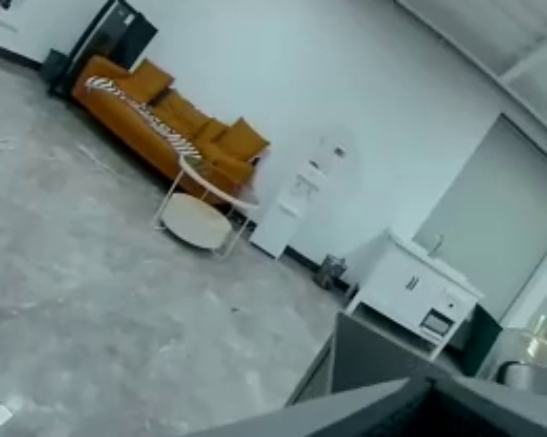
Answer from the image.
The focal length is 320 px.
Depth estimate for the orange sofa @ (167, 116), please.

10.8 feet.

